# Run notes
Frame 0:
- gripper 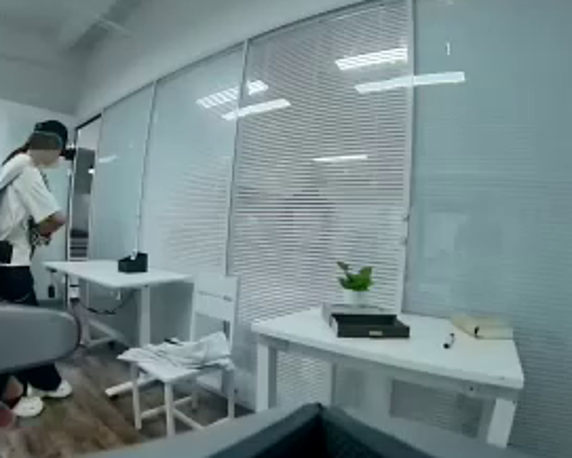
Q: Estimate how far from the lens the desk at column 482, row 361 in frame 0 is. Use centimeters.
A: approx. 70 centimeters
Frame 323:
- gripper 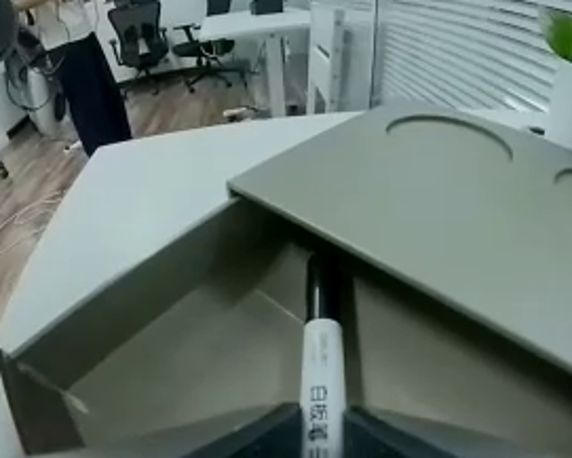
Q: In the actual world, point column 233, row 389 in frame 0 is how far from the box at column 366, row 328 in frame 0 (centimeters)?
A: approx. 116 centimeters
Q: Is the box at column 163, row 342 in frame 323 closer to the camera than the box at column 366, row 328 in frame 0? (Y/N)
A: Y
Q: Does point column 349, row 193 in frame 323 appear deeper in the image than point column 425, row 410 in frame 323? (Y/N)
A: Y
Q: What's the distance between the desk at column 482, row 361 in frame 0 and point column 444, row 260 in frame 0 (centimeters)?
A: approx. 60 centimeters
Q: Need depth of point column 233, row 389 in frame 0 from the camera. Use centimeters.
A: approx. 172 centimeters
